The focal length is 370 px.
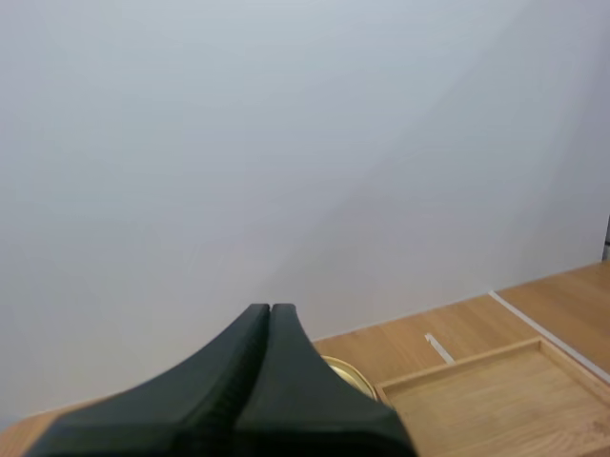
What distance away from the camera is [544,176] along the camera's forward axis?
626 mm

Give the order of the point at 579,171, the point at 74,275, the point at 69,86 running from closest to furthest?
1. the point at 69,86
2. the point at 74,275
3. the point at 579,171

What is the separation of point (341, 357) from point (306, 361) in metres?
0.545

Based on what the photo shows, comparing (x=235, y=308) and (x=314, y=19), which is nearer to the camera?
(x=314, y=19)

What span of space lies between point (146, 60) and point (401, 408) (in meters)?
0.524

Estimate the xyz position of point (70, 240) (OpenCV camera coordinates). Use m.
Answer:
(-0.311, 0.022, 0.479)

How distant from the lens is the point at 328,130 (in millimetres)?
507

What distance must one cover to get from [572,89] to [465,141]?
0.195 meters

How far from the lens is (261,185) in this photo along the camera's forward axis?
1.685 feet

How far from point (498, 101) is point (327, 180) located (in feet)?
0.936

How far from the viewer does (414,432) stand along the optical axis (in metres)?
0.440

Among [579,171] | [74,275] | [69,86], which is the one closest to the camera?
[69,86]

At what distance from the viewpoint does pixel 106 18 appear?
394mm

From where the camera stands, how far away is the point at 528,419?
0.435 meters

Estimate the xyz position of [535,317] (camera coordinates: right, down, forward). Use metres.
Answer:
(0.372, 0.156, 0.609)

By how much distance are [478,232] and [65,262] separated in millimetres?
632

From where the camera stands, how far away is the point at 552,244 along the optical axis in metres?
0.686

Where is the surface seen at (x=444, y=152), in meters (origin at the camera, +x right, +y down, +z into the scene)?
(0.205, -0.107, 0.564)

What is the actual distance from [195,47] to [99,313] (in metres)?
0.387

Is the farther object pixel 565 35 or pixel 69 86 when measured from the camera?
pixel 565 35

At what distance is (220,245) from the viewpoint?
533 millimetres

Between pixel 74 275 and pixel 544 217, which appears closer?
pixel 74 275

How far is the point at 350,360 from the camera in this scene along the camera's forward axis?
1.904 feet
